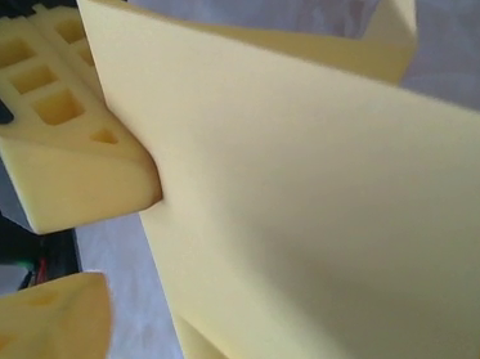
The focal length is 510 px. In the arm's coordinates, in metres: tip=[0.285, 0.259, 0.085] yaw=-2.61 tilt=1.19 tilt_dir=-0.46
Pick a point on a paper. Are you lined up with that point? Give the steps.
Paper: pixel (323, 232)
Where the gripper would land if lowered vertically: (273, 299)
Error right in the image ≈ 0.024 m
Error up in the image ≈ 0.007 m
Image right, in the arm's axes = (cos(yaw), sin(yaw)) = (cos(-2.61), sin(-2.61)) = (-0.862, -0.507)
Image up, in the arm's axes = (-sin(yaw), cos(yaw)) = (0.507, -0.862)
Move = error right × image right + error up × image up = 0.024 × (-0.862, -0.507) + 0.007 × (0.507, -0.862) = (-0.017, -0.018) m
New position = tip + move = (0.285, 0.259) + (-0.017, -0.018) = (0.268, 0.241) m
Distance to move = √((-0.017)² + (-0.018)²) = 0.025 m
Lined up (within 0.02 m)? 0.025 ≥ 0.02, so no
